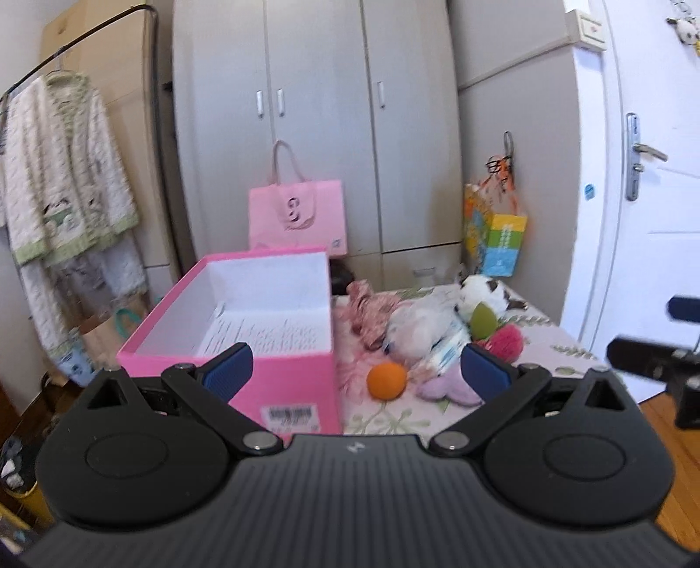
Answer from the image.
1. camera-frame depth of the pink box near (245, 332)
Around 0.474 meters
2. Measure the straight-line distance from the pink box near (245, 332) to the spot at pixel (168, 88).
Around 1.172 meters
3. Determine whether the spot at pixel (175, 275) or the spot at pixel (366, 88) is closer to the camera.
The spot at pixel (366, 88)
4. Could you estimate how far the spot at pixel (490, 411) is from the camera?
Around 0.069 meters
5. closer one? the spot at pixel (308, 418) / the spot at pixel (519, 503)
The spot at pixel (519, 503)
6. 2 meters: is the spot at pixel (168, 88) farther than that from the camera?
No
